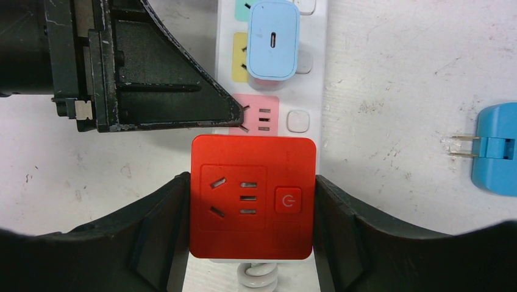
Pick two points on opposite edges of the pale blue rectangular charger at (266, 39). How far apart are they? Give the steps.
Actual size ~ 2.7 cm
Endpoints: (247, 38), (298, 41)
Apparent size = sqrt((298 - 247)**2 + (41 - 38)**2) = 51 px
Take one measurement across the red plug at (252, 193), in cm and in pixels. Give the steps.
Actual size ~ 5.7 cm
Endpoints: (250, 258), (254, 136)
Apparent size = sqrt((254 - 250)**2 + (258 - 136)**2) = 122 px
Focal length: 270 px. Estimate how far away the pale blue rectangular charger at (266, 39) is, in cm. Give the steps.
Depth = focal length * actual size / apparent size = 270 * 2.7 / 51 = 14.3 cm
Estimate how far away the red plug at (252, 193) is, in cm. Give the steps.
Depth = focal length * actual size / apparent size = 270 * 5.7 / 122 = 12.6 cm
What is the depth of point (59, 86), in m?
0.123
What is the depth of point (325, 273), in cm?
10.6
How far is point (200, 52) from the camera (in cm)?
23.4
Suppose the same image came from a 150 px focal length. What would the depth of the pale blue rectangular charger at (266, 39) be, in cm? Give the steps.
Depth = focal length * actual size / apparent size = 150 * 2.7 / 51 = 7.9 cm
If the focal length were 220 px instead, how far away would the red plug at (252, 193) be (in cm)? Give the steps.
Depth = focal length * actual size / apparent size = 220 * 5.7 / 122 = 10.3 cm
